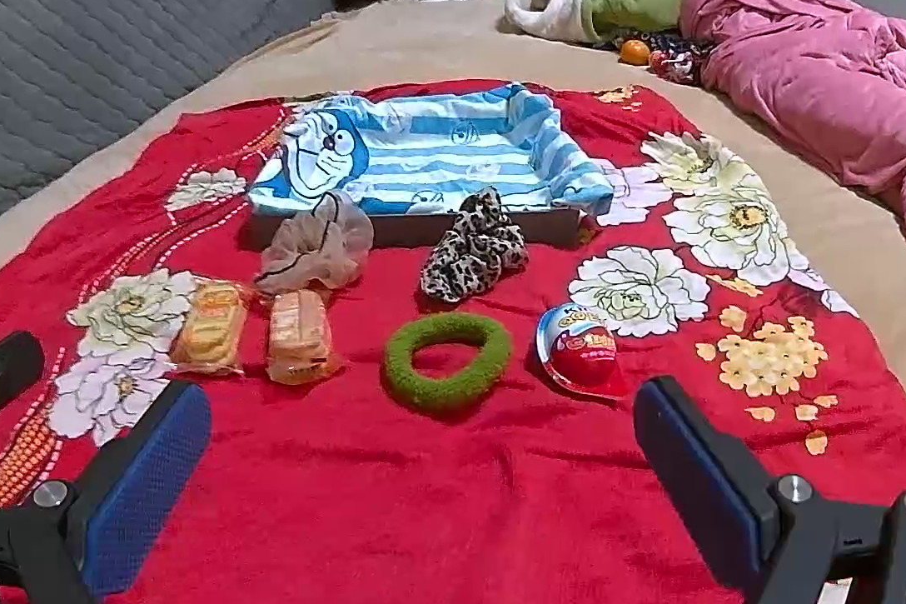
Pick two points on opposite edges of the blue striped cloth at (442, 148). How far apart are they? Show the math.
Physical span ≈ 31.9 cm
Opposite edges: (279, 149), (579, 148)
Span in the image = sqrt((579 - 279)^2 + (149 - 148)^2) = 300 px
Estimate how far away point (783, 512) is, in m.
0.059
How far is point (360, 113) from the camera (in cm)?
63.7
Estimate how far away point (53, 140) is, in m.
0.703
